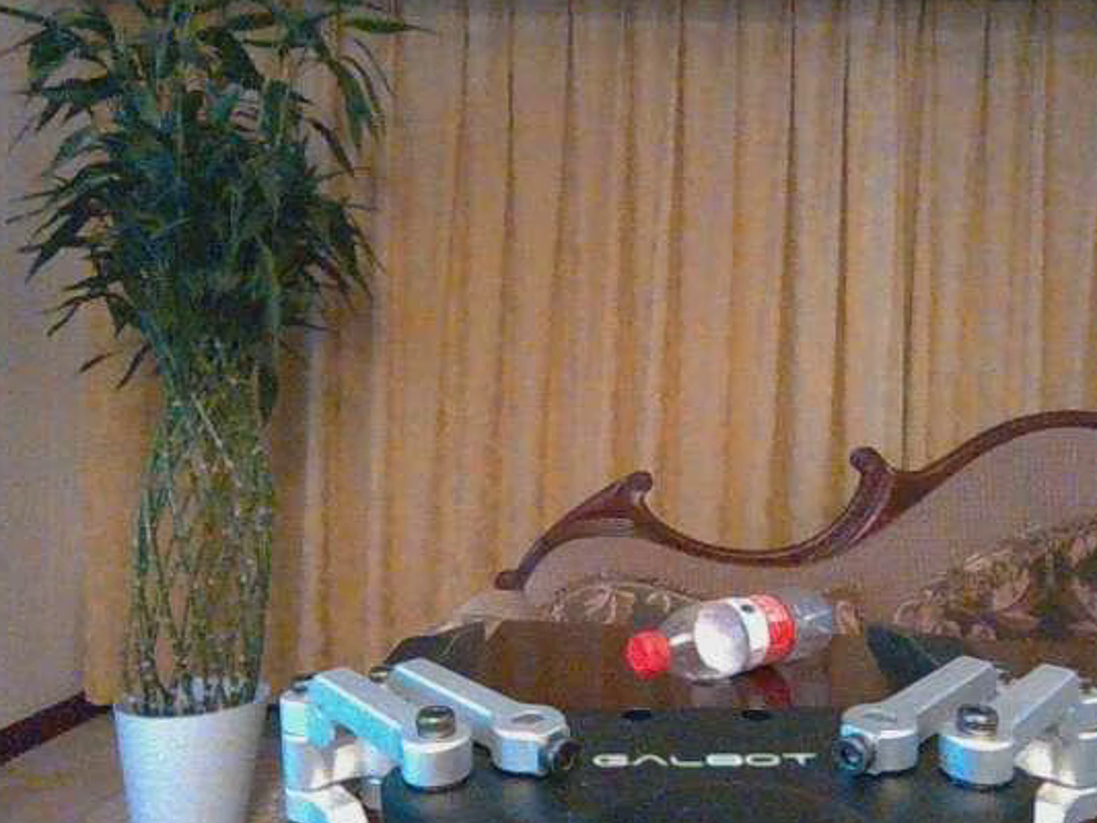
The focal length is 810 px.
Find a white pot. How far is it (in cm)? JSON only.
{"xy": [188, 764], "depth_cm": 179.9}
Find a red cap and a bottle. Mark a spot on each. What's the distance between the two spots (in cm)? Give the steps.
Red cap: at (649, 647), depth ~ 62.5 cm
Bottle: at (709, 640), depth ~ 67.0 cm
Offset across the image ~ 5.0 cm
Depth offset = 67.0 - 62.5 = 4.5 cm
Straight-line distance = sqrt(offset across the image**2 + depth offset**2) = sqrt(5.0**2 + 4.5**2) = 6.7 cm
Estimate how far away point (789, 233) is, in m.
2.495
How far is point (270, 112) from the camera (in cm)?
191.8
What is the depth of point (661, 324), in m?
2.496
